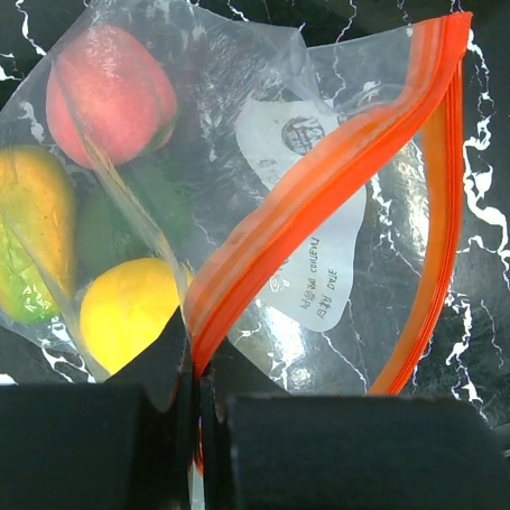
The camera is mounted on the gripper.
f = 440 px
Hit the yellow lemon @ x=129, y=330 from its right side, as seen in the image: would it move toward the picture's middle?
a. no b. yes
a
Want the yellow lemon closer to the image centre? Push it from which side, right or left?
a. left b. right
a
